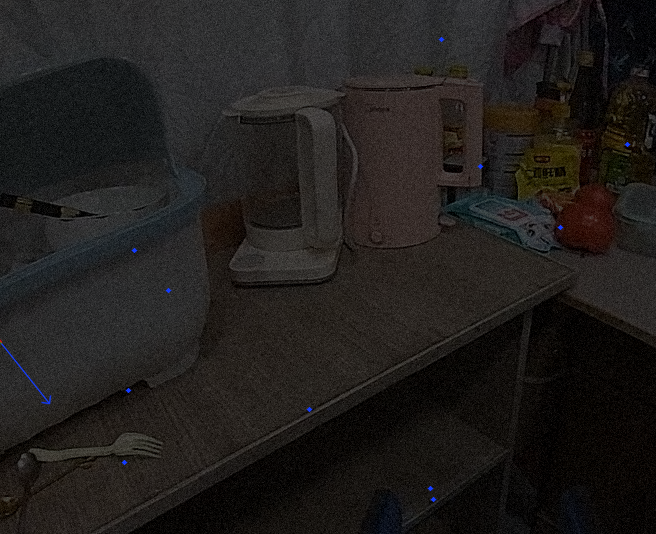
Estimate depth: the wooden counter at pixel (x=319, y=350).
56.2 centimetres

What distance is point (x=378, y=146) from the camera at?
70.7 centimetres

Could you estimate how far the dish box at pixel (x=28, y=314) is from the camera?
40.3 centimetres

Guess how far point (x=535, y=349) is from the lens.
85.7 centimetres

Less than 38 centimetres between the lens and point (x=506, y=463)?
No

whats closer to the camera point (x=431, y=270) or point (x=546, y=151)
Point (x=431, y=270)

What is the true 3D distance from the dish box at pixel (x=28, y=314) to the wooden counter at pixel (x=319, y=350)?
29.7 centimetres

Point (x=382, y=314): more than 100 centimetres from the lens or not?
No

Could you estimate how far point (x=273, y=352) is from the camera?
56.7 centimetres

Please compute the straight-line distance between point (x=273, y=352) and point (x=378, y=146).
30.6 centimetres

